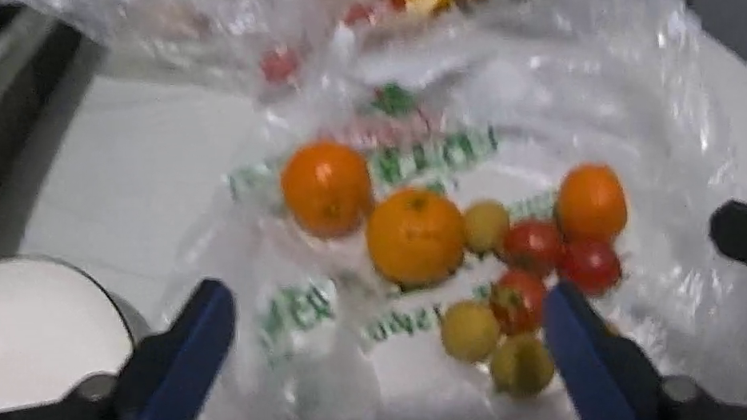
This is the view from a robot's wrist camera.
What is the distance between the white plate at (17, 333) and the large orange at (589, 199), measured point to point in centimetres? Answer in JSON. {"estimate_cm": 29.6}
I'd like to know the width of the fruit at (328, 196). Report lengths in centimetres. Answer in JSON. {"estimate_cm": 4.3}
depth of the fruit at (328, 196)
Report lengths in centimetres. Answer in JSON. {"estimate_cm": 22.8}
